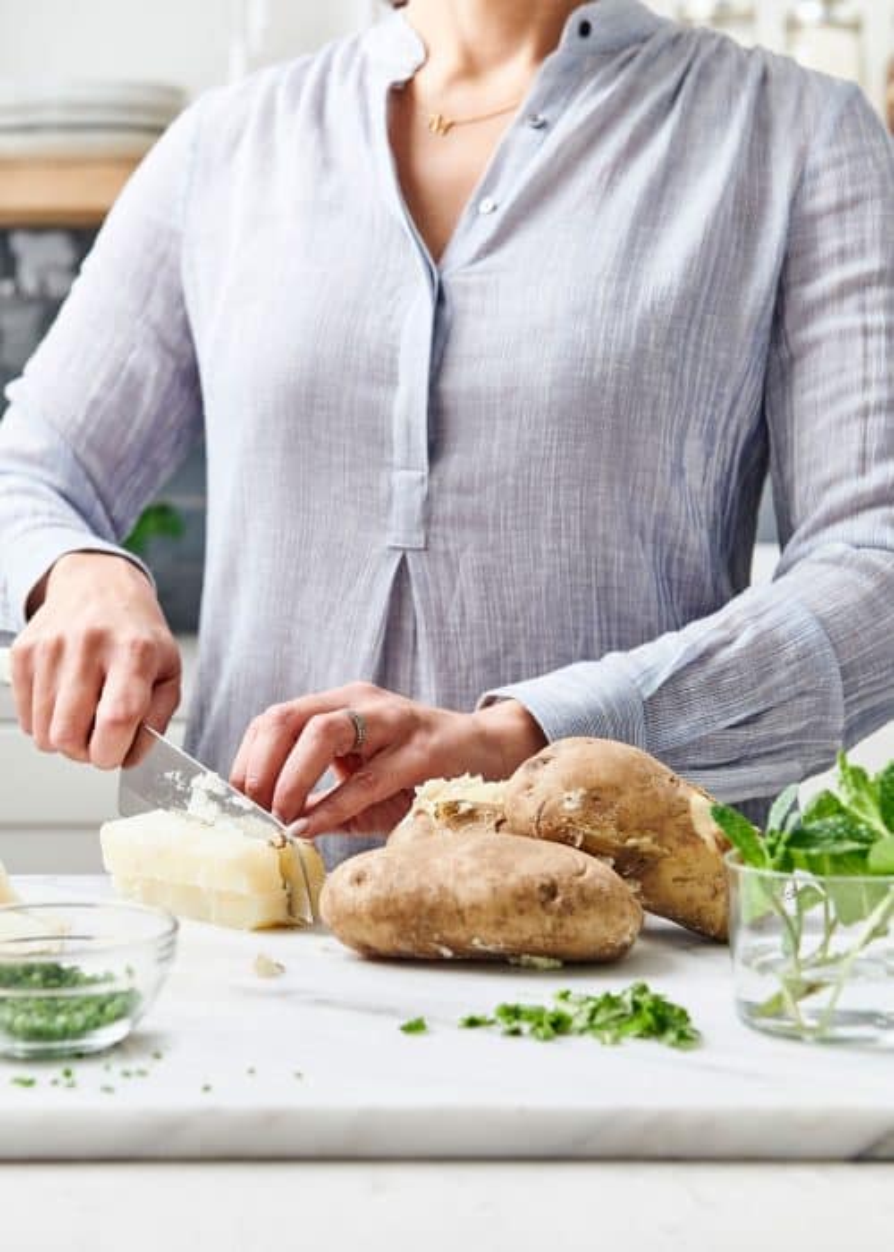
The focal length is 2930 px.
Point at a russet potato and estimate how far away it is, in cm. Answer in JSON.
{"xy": [481, 900], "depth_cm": 119.9}
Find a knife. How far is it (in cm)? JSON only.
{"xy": [177, 789], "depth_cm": 137.3}
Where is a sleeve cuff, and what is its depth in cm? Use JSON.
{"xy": [581, 702], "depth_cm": 138.7}
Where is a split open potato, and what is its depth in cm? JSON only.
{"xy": [628, 825], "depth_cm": 125.6}
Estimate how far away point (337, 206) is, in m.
1.611
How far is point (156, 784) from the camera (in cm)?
139.0
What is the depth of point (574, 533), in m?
1.553
